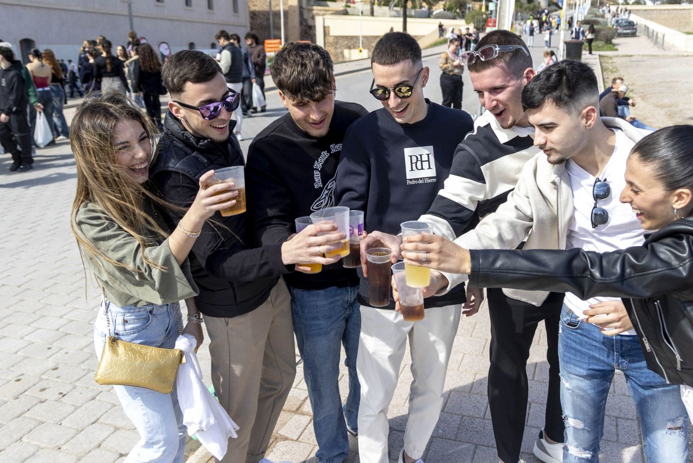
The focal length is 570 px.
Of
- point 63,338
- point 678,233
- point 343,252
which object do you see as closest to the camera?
point 678,233

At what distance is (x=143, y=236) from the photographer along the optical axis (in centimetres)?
235

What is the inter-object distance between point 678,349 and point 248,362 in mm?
1757

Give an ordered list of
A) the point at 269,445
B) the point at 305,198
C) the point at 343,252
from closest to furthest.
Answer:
1. the point at 343,252
2. the point at 305,198
3. the point at 269,445

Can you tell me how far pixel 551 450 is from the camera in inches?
121

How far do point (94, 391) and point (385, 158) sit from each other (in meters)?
2.81

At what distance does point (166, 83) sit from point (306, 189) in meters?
0.78

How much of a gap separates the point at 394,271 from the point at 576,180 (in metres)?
0.86

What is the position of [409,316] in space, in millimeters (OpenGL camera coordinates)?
(260, -344, -2318)

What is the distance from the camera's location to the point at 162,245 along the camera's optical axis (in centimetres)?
224

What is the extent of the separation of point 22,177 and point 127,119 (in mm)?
9221

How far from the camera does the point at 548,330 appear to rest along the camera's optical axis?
2882 millimetres

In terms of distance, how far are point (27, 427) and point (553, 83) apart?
3.68m

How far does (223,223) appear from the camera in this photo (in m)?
2.42

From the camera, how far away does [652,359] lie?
2.01 meters

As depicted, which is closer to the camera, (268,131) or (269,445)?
(268,131)

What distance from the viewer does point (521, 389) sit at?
2.80 meters

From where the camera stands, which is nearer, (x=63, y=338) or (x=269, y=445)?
(x=269, y=445)

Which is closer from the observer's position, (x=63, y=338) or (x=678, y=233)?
(x=678, y=233)

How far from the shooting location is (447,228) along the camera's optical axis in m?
2.50

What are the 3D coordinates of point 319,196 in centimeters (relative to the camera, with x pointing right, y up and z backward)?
(-13, 17, -276)

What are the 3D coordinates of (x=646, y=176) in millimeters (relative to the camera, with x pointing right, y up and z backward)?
(957, 175, -1755)

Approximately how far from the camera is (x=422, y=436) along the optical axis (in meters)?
2.91
